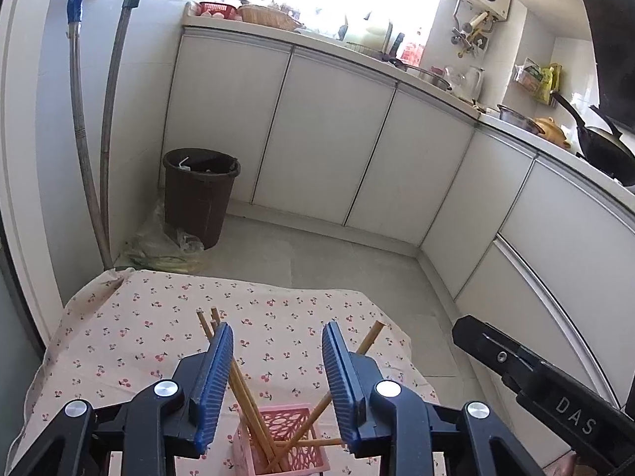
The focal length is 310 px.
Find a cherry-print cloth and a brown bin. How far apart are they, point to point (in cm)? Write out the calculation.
Cherry-print cloth: pixel (141, 330), depth: about 42.3 cm
Brown bin: pixel (200, 196), depth: about 90.8 cm
Difference in the image plane: about 29.9 cm
Depth difference = 90.8 - 42.3 = 48.5 cm
Distance = sqrt(difference in the image plane^2 + depth difference^2) = sqrt(29.9^2 + 48.5^2) = 57.0 cm
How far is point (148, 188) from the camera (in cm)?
103.7
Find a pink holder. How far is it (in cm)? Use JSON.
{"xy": [282, 449], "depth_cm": 27.1}
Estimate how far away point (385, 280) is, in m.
1.207
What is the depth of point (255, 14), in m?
0.878
